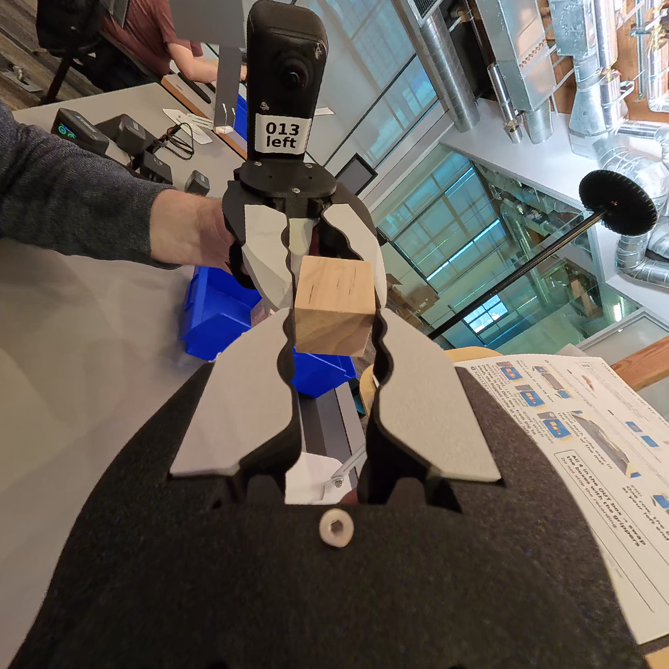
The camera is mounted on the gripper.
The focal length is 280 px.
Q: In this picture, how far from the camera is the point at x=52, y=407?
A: 0.26 meters
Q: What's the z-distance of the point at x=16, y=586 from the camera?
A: 0.19 meters
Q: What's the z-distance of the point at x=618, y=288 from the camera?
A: 3.24 meters
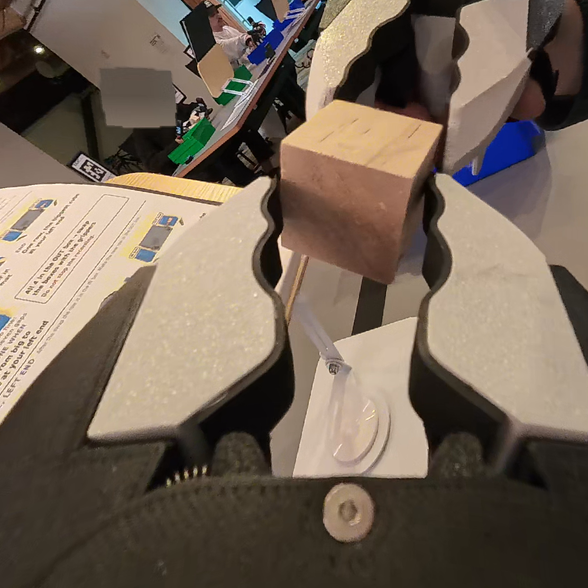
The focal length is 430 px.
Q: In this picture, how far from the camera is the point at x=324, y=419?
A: 0.49 meters
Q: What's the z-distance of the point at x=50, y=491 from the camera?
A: 0.06 meters
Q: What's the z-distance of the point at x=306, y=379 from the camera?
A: 0.56 meters
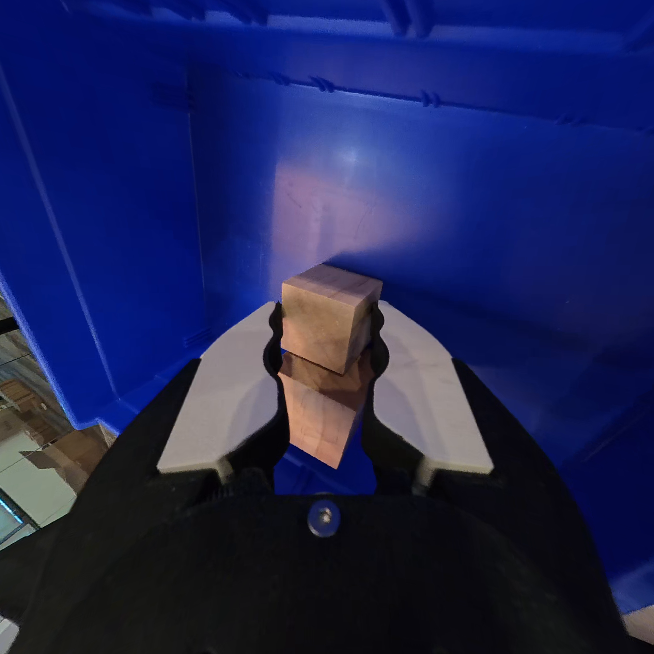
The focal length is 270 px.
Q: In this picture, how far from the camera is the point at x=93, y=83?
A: 0.12 meters
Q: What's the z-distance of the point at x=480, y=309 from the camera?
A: 0.13 meters
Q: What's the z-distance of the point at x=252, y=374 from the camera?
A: 0.08 meters
